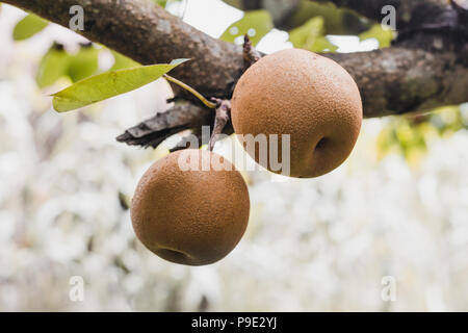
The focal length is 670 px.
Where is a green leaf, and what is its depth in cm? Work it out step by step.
Pixel: (108, 85)
Opposite edges: (53, 103), (186, 59)
Apparent size = sqrt((186 - 53)^2 + (103 - 59)^2) = 140 px
Actual size ≈ 8.0 cm
Depth = focal length * actual size / apparent size = 670 * 8.0 / 140 = 38.3 cm
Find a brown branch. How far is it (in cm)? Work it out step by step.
Pixel: (166, 125)
Opposite edges: (118, 141), (211, 109)
Apparent size = sqrt((211 - 118)^2 + (141 - 109)^2) = 98 px
Actual size ≈ 7.2 cm
Depth = focal length * actual size / apparent size = 670 * 7.2 / 98 = 49.2 cm
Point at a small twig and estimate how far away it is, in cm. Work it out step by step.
Pixel: (190, 91)
Opposite edges: (164, 74), (215, 106)
Apparent size = sqrt((215 - 164)^2 + (106 - 74)^2) = 60 px
Actual size ≈ 4.3 cm
Depth = focal length * actual size / apparent size = 670 * 4.3 / 60 = 48.0 cm
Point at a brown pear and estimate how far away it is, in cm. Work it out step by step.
Pixel: (300, 109)
Opposite edges: (244, 73), (353, 147)
Apparent size = sqrt((353 - 244)^2 + (147 - 73)^2) = 132 px
Actual size ≈ 7.6 cm
Depth = focal length * actual size / apparent size = 670 * 7.6 / 132 = 38.6 cm
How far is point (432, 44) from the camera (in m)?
0.57
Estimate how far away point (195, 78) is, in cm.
49.8
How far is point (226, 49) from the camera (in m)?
0.51
